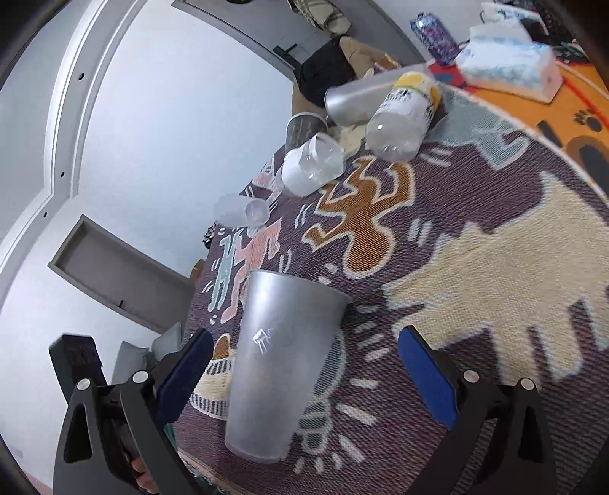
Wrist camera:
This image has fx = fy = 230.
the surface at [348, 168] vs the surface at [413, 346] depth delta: 9 in.
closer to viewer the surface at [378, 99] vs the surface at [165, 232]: The surface at [378, 99].
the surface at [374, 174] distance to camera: 10 in.
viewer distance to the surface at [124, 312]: 78 in.
